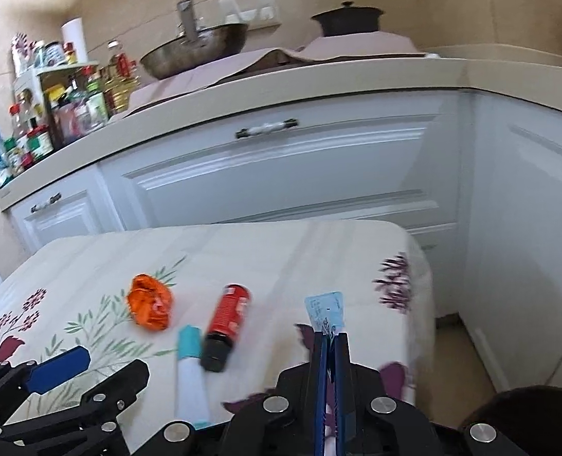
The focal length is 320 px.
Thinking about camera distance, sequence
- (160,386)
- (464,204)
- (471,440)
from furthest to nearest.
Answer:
(464,204) > (160,386) > (471,440)

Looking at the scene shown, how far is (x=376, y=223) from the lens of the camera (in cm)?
33.7

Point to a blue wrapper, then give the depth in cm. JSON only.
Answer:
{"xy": [326, 311], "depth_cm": 14.3}

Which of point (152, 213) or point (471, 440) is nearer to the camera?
point (471, 440)

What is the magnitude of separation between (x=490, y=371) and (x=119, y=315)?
77.2cm

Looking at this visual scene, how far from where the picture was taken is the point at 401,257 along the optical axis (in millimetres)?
271

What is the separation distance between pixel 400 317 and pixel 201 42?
751 millimetres

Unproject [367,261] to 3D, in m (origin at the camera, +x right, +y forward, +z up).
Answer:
(0.078, 0.276, -0.030)

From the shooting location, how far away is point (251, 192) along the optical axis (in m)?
0.647

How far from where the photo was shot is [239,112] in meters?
0.567

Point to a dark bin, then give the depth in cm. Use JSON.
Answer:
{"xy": [551, 447], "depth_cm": 22.3}

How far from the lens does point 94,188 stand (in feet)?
2.098

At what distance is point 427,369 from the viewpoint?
43.5cm

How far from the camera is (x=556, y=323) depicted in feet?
1.126

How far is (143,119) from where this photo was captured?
562 mm

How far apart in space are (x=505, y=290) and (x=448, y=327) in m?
0.366

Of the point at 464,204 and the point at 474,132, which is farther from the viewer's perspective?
the point at 464,204

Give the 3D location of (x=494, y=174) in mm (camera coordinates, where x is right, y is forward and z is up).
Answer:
(407, 509, 116)

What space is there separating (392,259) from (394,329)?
8.5cm
